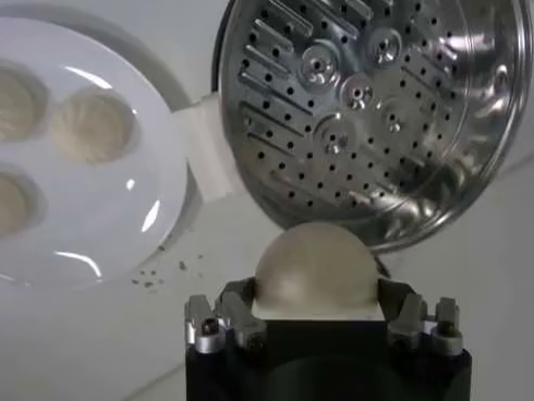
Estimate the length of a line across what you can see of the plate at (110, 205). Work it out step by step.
True size ≈ 32.9 cm
Edge pixels: (67, 28), (67, 288)
Size in pixels = 288 - 28 = 260 px
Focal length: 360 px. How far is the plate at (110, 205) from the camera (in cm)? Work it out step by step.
Depth = focal length · true size / size in pixels = 360 · 32.9 / 260 = 45.6 cm
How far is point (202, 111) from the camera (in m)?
0.288
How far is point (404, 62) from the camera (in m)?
0.377
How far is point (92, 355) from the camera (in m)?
0.538
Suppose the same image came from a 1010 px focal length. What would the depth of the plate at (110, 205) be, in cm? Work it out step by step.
Depth = focal length · true size / size in pixels = 1010 · 32.9 / 260 = 127.8 cm
